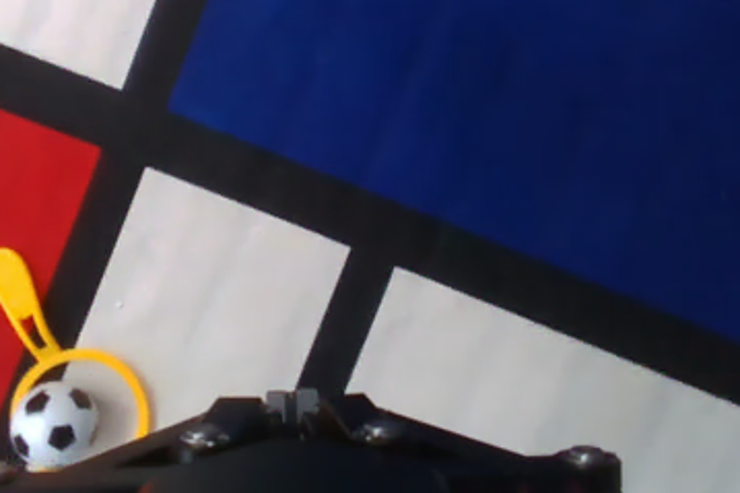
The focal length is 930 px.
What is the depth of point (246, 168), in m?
0.408
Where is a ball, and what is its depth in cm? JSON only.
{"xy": [52, 419], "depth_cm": 38.0}
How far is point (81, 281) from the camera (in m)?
0.410
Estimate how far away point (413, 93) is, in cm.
40.6
